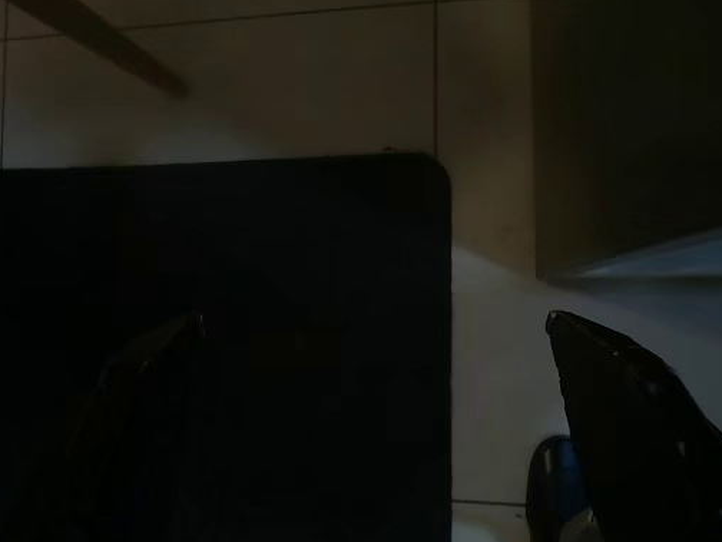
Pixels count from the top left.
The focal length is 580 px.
Question: How far off is point [404, 230] from whoever took this picture?
Answer: 66.0 cm

Question: What distance is there between point [543, 261] and point [406, 320]?
Answer: 16.2 cm

Question: How far does point [408, 91] lie from the point of view of this shot?
Answer: 67.0 cm

Question: If I'm looking through this camera, how far away is point [406, 320]?
Answer: 65.2 cm

Question: What is the distance between point [408, 91] and point [404, 230], measured point to point?
Answer: 16.3 cm

Question: How far is point [129, 68] located from point [530, 410]?
Answer: 58.7 cm

Question: Point [543, 261]: more than 40 cm from the lens or not? True or false?
Answer: true

